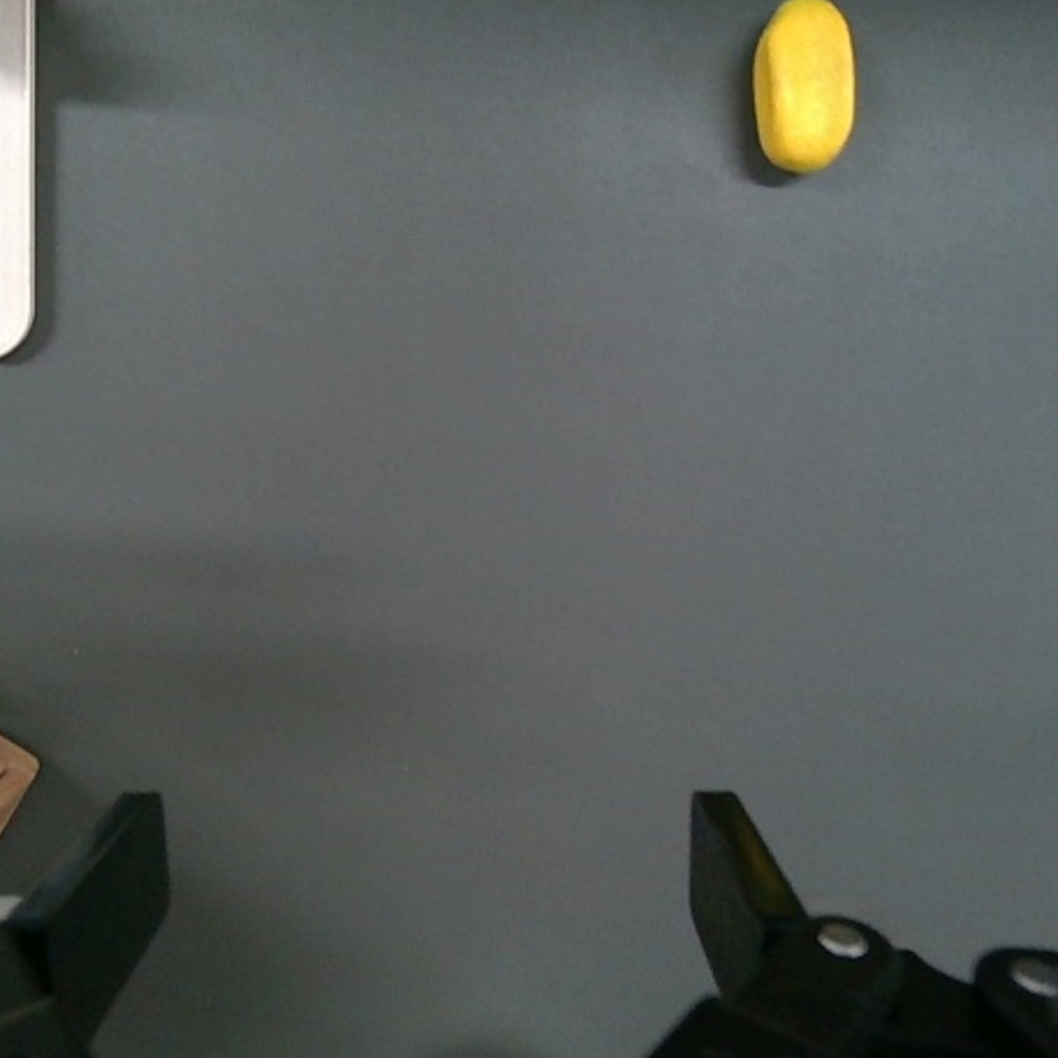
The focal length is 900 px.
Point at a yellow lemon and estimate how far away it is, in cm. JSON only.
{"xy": [804, 52], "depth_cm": 44.7}
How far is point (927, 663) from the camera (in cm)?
55.9
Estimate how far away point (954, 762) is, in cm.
57.3
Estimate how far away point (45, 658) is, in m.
0.57
